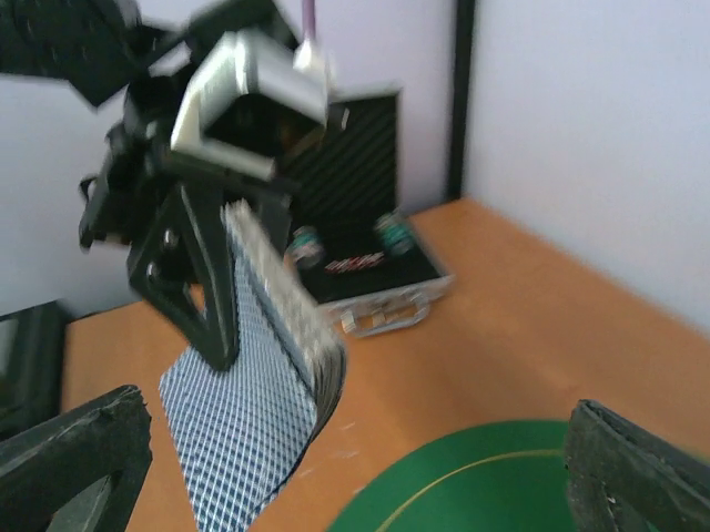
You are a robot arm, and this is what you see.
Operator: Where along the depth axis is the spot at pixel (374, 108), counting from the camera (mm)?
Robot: About 627 millimetres
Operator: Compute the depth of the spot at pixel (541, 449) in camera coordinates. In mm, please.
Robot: About 408 millimetres
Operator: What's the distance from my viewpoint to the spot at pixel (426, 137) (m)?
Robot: About 0.810 metres
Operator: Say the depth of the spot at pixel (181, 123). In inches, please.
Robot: About 7.3 inches
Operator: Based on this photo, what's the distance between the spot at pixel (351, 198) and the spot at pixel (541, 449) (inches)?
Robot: About 18.1 inches
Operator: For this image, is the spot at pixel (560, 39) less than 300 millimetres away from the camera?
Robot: No
